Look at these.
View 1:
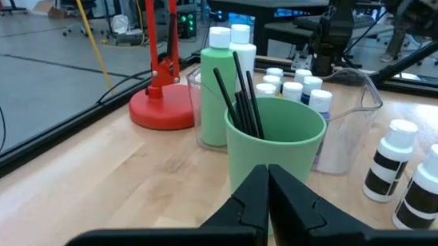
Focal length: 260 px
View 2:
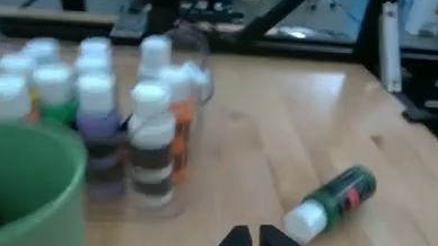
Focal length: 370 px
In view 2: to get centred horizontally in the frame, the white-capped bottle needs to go right.
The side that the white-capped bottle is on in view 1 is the right.
